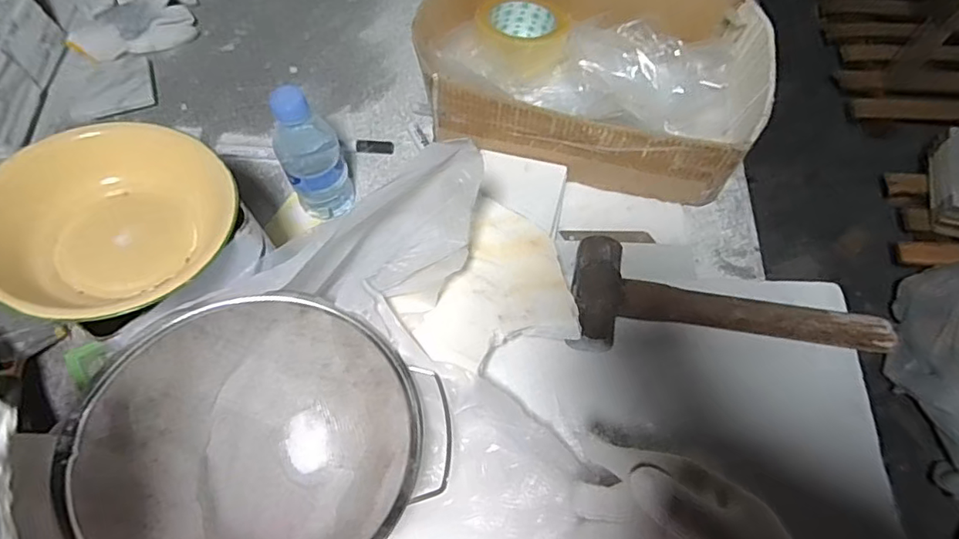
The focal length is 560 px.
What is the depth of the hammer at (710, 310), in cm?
51.0
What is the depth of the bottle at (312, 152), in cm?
57.9
